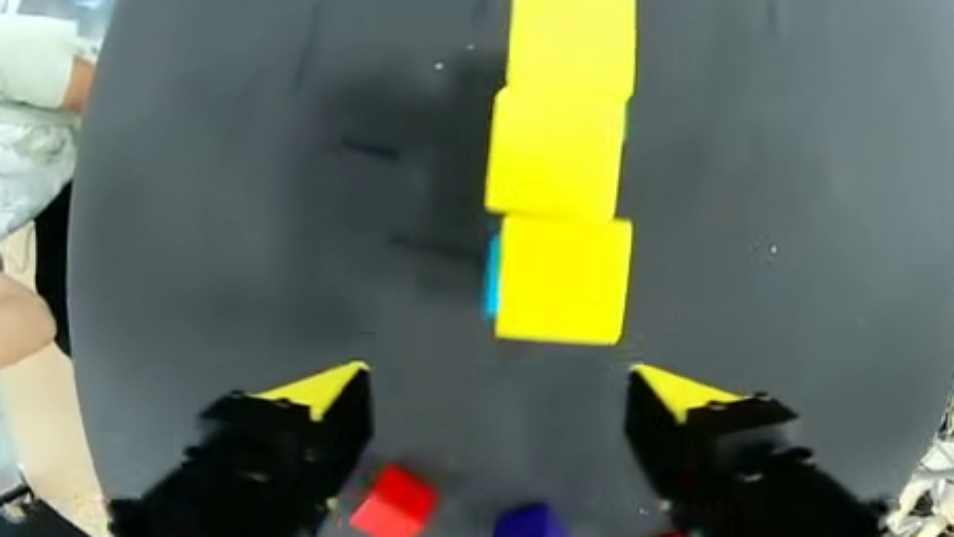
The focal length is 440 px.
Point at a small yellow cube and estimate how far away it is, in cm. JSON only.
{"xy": [556, 145], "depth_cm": 10.3}
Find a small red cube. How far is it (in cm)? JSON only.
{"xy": [395, 512], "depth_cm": 17.3}
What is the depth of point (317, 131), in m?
0.202
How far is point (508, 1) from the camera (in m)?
0.191
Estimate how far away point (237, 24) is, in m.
0.207
